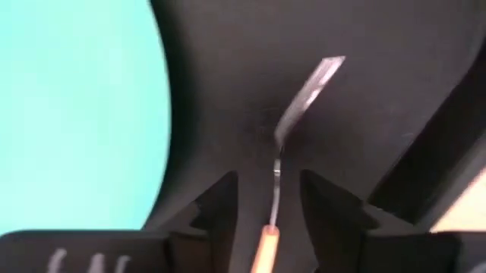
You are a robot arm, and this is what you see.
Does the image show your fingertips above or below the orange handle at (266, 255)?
above

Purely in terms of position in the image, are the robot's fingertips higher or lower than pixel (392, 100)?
lower

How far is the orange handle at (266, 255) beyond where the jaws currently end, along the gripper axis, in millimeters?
18 mm

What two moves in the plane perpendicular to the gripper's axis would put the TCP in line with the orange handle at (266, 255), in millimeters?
right: 3 mm, then down: 63 mm

